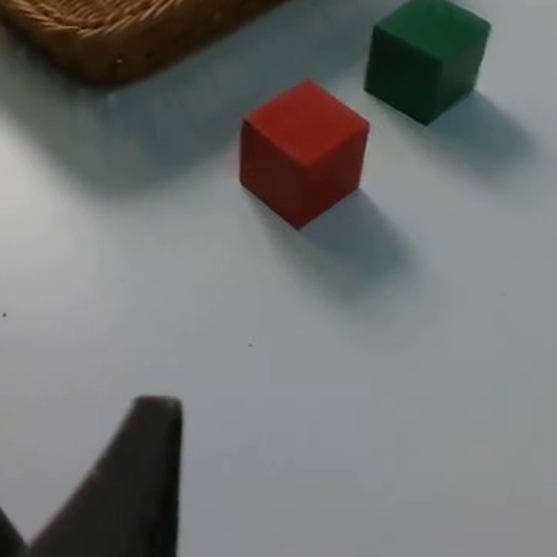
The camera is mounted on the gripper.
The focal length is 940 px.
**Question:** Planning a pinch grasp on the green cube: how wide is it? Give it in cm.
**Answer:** About 7.2 cm.

